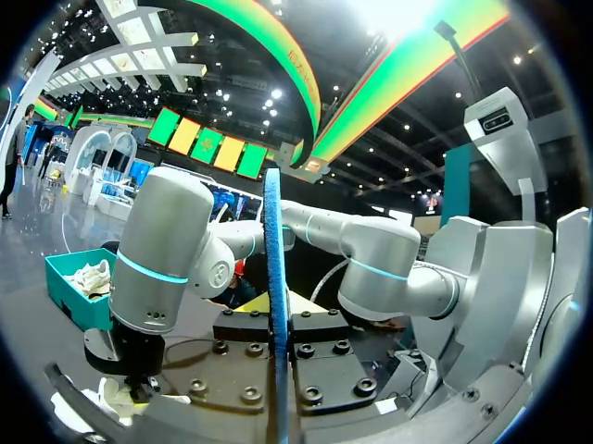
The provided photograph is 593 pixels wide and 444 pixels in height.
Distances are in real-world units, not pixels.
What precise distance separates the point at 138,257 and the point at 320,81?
566.5cm

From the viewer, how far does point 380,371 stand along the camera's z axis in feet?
5.058

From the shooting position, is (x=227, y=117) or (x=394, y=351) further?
(x=227, y=117)

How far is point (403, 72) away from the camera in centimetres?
239.7

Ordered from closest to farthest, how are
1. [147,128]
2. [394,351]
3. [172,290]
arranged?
[172,290] < [394,351] < [147,128]

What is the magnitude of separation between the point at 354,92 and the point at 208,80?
443.4cm

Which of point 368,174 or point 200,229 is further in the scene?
point 368,174

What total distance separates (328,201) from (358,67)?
12.341 feet

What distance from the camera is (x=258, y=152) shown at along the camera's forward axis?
6.885m

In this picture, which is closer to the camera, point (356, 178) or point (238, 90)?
point (238, 90)

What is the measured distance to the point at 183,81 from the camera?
4.371m

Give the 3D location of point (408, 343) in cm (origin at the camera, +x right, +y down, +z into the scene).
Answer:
(134.7, 139.0, 157.3)

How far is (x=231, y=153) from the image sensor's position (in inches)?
261.79

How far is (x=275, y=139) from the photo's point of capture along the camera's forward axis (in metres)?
6.978

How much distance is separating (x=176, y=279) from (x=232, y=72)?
6.078 m

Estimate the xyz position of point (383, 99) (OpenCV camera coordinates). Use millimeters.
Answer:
(2071, -2648, 3325)

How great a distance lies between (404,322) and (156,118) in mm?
9600

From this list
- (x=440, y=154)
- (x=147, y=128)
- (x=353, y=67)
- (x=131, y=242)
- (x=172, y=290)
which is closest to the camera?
(x=131, y=242)

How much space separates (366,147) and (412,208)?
3.485 m

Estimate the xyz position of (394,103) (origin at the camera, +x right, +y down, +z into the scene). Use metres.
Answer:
(2.322, -2.576, 3.276)

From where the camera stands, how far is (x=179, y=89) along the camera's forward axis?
4.565 m

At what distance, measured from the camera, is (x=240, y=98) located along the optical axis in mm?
5318

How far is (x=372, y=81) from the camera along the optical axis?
2.999 m
